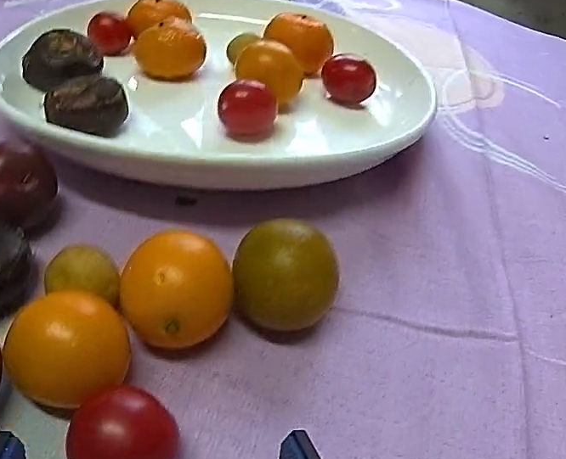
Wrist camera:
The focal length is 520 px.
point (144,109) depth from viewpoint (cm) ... 27.6
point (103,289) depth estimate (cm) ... 16.1
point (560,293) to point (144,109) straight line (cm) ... 23.0
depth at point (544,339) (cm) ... 19.7
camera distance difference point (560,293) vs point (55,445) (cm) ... 8.4
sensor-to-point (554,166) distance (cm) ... 30.0
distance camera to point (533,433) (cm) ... 16.3
